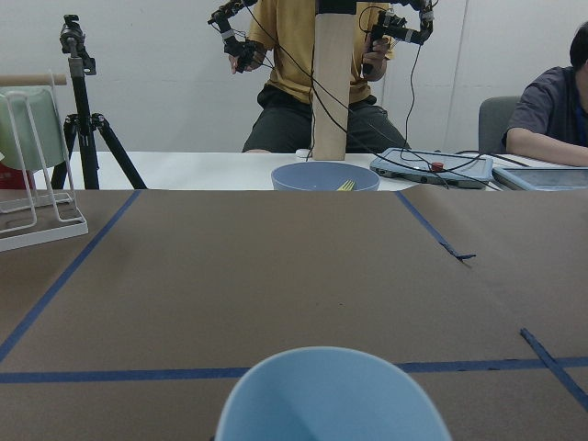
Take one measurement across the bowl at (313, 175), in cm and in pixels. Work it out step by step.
True size ≈ 19.7 cm
Opposite edges: (271, 175), (378, 175)
Apparent size = 378 - 271 = 107 px
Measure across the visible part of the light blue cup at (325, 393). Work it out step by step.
True size ≈ 7.8 cm
Opposite edges: (231, 393), (424, 393)
Apparent size = 424 - 231 = 193 px
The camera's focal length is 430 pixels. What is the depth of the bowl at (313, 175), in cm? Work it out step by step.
Depth = focal length * true size / apparent size = 430 * 19.7 / 107 = 79.2 cm
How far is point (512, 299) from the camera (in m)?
0.396
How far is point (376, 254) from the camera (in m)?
0.472
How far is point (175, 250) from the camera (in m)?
0.470
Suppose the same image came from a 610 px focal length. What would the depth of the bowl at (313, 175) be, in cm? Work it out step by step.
Depth = focal length * true size / apparent size = 610 * 19.7 / 107 = 112.3 cm
